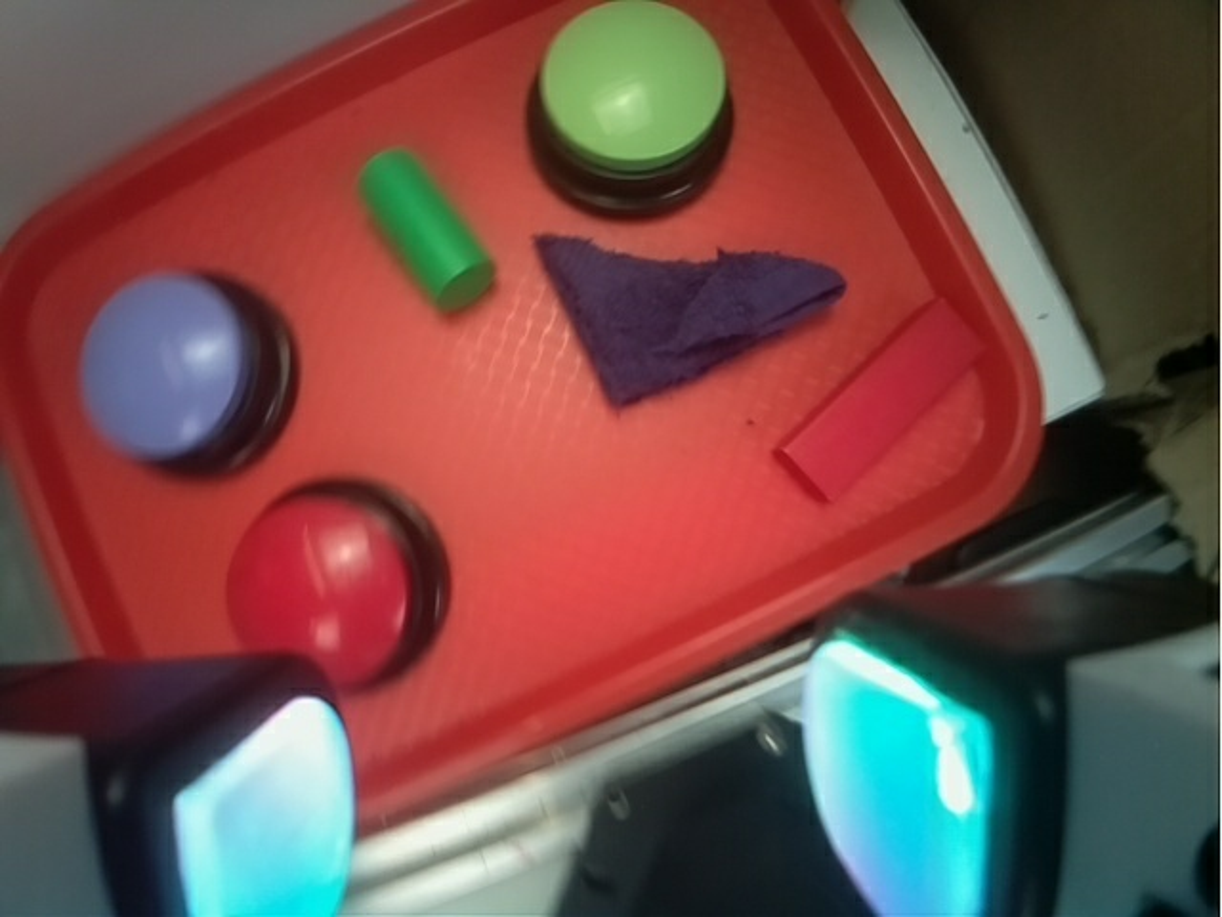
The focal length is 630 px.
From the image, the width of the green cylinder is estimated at 28 mm.
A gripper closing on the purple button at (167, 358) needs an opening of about 75 mm.
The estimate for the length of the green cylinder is 73 mm.
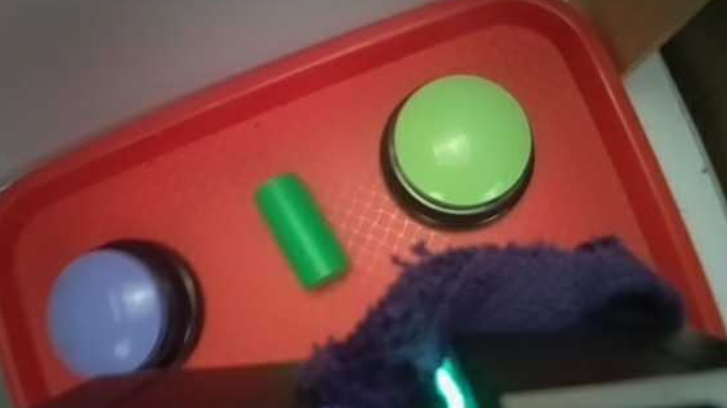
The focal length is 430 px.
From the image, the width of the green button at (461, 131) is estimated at 75 mm.
